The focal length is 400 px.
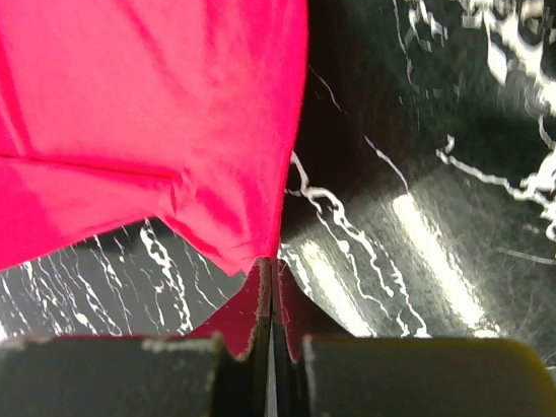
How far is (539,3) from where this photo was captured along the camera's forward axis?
162 mm

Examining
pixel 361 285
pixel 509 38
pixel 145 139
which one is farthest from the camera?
pixel 145 139

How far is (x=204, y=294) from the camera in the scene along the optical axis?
13.35 inches

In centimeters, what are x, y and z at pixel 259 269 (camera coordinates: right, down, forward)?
(-0.6, 2.0, 13.3)

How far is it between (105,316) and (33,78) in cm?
26.5

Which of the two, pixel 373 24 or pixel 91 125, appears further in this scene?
pixel 91 125

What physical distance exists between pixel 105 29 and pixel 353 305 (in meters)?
0.28

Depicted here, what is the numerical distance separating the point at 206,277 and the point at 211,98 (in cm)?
14.6

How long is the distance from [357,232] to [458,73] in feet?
0.33

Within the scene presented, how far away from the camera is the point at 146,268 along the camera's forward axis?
0.38 m

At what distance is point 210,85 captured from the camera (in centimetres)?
26.6

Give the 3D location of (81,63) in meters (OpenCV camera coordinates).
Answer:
(-0.169, -0.125, 0.342)

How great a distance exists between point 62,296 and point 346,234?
0.44m

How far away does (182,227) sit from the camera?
304 millimetres

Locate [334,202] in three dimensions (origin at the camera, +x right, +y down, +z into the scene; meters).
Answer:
(0.034, -0.004, 0.242)

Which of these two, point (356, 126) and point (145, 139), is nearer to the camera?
point (356, 126)

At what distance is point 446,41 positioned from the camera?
7.29 inches

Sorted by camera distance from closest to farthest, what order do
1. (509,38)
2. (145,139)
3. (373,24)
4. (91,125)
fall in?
1. (509,38)
2. (373,24)
3. (145,139)
4. (91,125)

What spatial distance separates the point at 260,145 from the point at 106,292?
29.5 cm

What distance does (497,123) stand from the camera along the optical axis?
0.18 m

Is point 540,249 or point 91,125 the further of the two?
point 91,125

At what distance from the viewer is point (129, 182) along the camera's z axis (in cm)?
32.9

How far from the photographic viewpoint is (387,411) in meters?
0.03
